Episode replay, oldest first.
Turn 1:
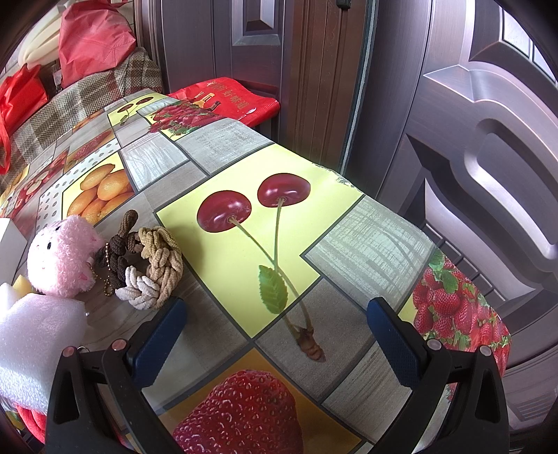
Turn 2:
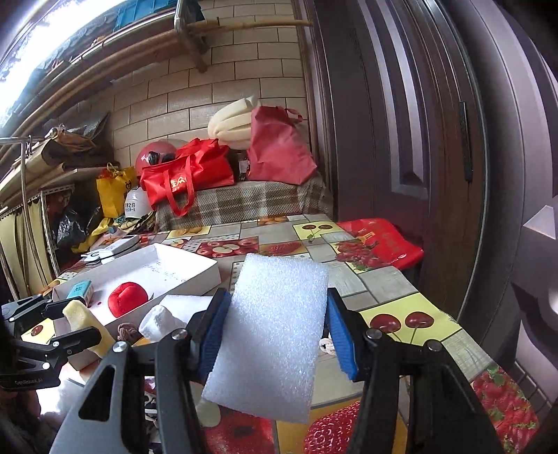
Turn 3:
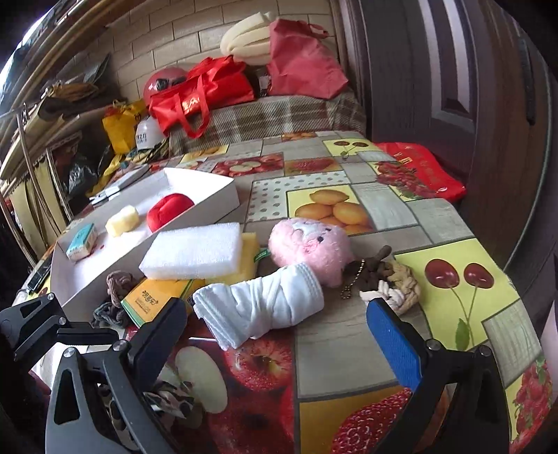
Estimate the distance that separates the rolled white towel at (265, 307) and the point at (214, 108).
About 0.748 meters
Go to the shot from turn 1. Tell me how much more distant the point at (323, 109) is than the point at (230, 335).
About 0.173 meters
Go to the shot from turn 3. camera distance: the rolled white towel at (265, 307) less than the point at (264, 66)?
Yes
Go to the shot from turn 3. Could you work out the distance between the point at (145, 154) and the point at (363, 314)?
About 1.011 meters
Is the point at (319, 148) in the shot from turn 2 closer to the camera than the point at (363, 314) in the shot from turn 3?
No
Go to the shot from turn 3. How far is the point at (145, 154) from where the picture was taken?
About 0.788 meters
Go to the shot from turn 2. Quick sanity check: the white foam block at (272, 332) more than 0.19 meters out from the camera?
No
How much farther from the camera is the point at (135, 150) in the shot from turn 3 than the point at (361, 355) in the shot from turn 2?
0.752 meters
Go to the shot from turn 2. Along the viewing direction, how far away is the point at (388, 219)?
About 0.765 meters
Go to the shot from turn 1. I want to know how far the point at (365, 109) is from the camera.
About 0.325 meters
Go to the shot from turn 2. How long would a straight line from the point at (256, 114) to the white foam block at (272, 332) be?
About 0.821 meters
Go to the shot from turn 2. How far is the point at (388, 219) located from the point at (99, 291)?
About 0.942 meters
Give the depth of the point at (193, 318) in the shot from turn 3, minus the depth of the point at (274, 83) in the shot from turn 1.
-0.284 meters
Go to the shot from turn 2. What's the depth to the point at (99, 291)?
About 0.327 meters
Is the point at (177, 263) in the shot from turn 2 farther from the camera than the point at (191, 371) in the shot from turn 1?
Yes
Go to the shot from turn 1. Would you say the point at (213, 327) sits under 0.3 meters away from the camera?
Yes
